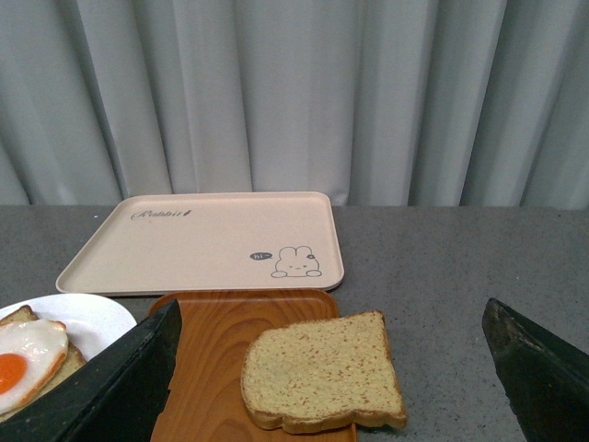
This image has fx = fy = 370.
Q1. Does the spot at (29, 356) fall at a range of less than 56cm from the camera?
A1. Yes

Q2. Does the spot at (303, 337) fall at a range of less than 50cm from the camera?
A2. Yes

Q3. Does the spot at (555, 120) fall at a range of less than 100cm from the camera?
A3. Yes

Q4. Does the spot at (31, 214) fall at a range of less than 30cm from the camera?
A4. No

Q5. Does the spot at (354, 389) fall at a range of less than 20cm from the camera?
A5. No

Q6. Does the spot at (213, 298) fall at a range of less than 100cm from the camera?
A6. Yes

